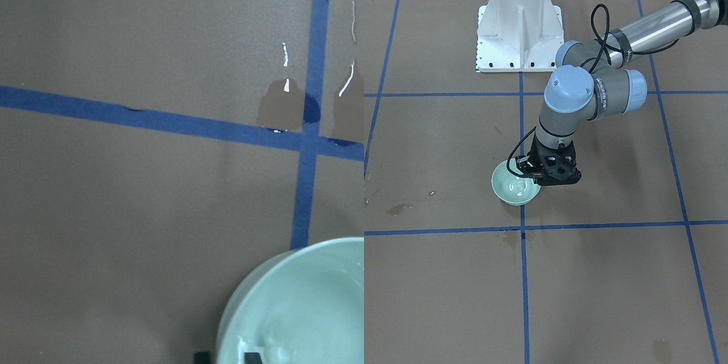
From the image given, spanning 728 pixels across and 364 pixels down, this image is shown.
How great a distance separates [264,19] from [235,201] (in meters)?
0.099

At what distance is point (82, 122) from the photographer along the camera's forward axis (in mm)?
176

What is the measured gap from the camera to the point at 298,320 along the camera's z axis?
0.177 meters

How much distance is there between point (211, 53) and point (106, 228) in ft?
0.342

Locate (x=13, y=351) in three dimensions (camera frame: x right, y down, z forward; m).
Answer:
(-0.078, 0.079, 0.168)

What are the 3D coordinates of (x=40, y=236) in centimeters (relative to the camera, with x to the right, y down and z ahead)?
(-6.7, 2.6, 17.2)

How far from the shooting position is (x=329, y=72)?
189mm

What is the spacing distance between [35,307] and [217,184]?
0.106 m

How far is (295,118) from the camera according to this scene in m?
0.186

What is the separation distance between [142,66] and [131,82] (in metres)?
0.010

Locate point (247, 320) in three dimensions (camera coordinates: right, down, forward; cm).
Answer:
(3.3, 7.0, 17.4)

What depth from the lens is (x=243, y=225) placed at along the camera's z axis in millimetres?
181

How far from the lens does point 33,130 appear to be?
0.570 feet

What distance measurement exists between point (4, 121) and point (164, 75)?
0.080 meters

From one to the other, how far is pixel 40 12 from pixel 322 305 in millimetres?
204

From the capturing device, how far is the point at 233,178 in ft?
0.596

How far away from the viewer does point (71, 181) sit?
17.4 centimetres

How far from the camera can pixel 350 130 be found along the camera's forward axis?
189 millimetres
